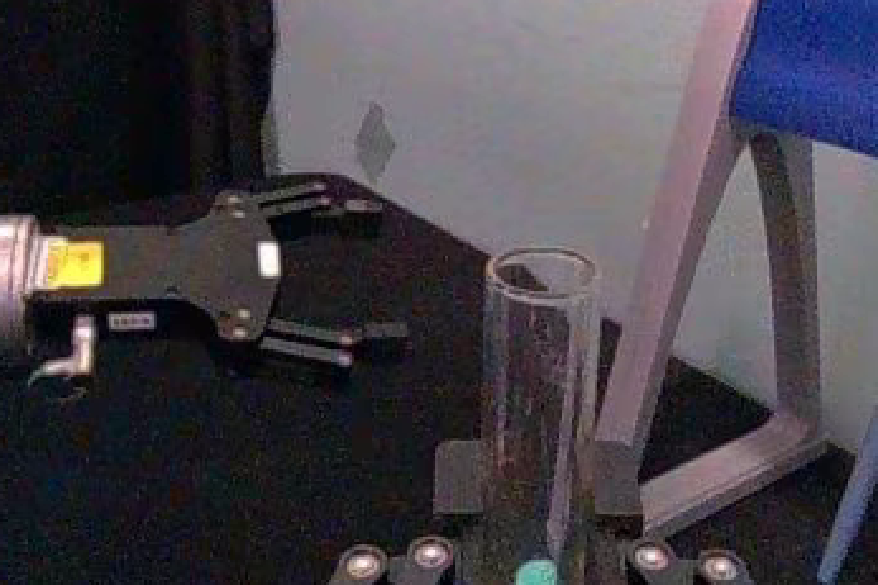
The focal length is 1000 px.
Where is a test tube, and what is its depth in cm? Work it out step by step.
Position in the image: (540, 317)
Edge pixels: (485, 459), (591, 462)
Span in the image = √((591 − 485)² + (462 − 459)²) = 106 px
Real span ≈ 1.5 cm
Depth = focal length × real span / span in the image = 1000 × 1.5 / 106 = 14.2 cm
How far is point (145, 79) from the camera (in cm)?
105.2
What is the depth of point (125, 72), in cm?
103.7
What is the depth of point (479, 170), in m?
0.799
